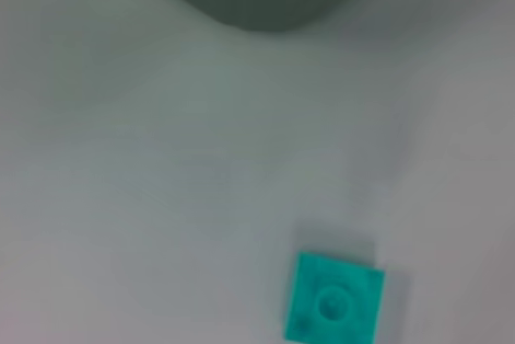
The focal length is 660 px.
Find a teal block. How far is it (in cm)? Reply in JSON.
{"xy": [334, 298], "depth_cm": 25.5}
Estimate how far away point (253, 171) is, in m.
0.27
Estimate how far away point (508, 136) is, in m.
0.27
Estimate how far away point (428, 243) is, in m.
0.26
